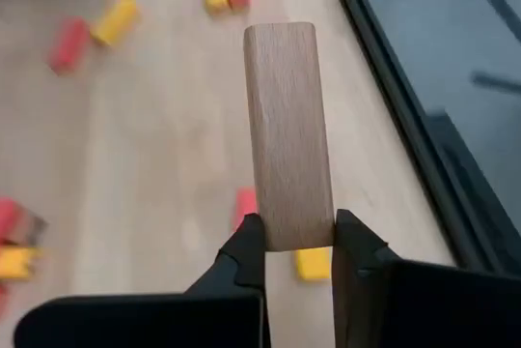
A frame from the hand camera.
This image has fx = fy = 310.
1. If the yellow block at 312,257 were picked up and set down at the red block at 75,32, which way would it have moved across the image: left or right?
left
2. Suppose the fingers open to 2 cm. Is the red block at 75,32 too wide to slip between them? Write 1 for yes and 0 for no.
1
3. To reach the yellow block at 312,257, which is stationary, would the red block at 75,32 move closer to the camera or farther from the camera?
closer
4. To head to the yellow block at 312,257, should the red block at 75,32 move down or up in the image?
down
